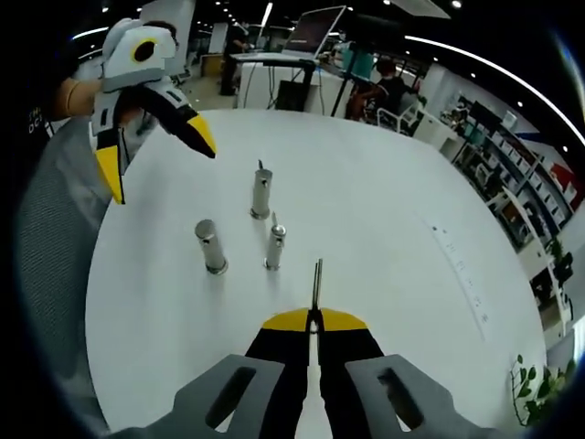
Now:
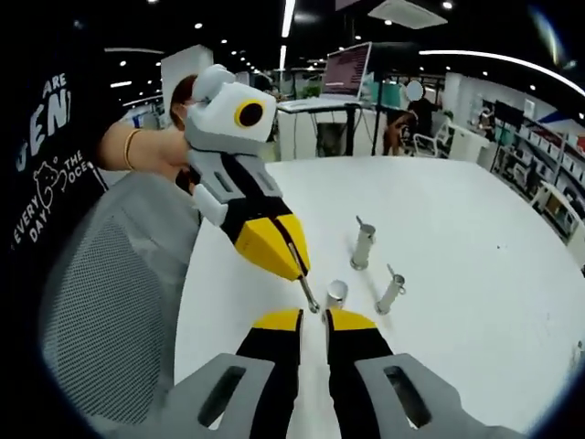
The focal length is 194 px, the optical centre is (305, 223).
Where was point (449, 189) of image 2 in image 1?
[392, 160]
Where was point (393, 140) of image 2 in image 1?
[356, 109]
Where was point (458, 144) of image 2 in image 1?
[424, 129]
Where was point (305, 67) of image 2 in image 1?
[288, 27]
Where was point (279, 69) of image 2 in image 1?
[260, 24]
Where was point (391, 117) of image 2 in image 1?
[360, 88]
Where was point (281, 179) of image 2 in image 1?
[212, 126]
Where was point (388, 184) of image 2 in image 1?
[324, 142]
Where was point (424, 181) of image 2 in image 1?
[366, 147]
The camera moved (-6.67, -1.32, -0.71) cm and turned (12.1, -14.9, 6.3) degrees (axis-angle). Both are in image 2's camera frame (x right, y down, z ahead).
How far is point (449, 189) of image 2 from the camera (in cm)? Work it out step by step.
Match in image 1: (392, 160)
Lens distortion: too large to triangulate
Estimated depth ≈ 43.7 cm
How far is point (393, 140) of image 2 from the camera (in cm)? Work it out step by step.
Match in image 1: (356, 109)
Lens distortion: too large to triangulate
Estimated depth ≈ 195.3 cm
